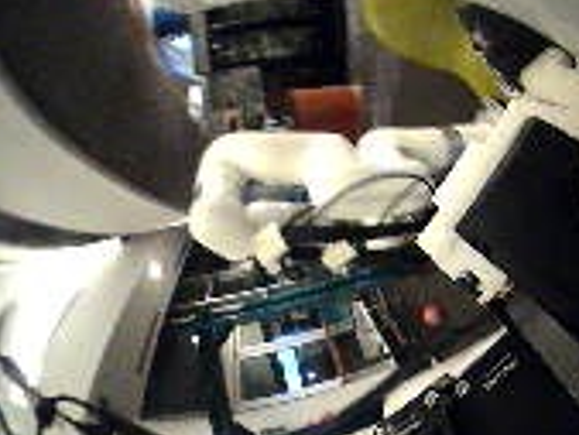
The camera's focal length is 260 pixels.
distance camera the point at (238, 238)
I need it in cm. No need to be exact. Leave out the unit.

39

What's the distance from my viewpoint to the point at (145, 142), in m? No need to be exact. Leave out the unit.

2.50

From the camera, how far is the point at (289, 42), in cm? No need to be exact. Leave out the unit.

297

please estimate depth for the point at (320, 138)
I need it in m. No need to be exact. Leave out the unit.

0.41

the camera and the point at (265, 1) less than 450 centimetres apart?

Yes

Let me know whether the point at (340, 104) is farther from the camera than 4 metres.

No

